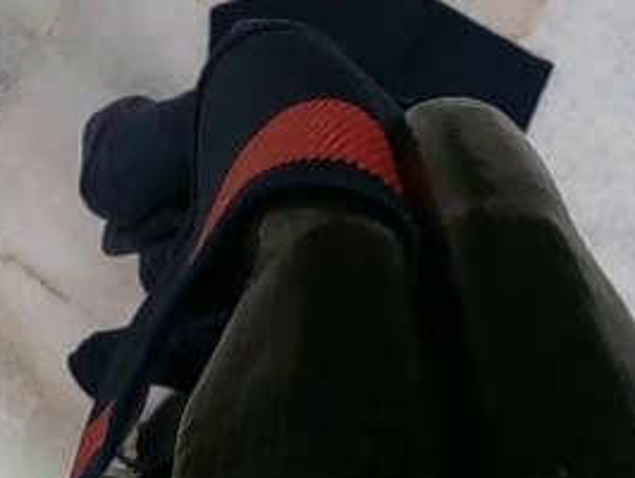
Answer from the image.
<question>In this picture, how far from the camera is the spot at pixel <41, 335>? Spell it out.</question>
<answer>Six hundred thirty-one millimetres.</answer>
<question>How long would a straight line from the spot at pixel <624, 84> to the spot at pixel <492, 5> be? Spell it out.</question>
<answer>One hundred four millimetres.</answer>
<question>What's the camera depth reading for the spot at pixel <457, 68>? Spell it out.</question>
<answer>Six hundred sixty-two millimetres.</answer>
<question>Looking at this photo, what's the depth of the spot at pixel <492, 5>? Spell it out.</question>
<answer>Six hundred sixty-five millimetres.</answer>
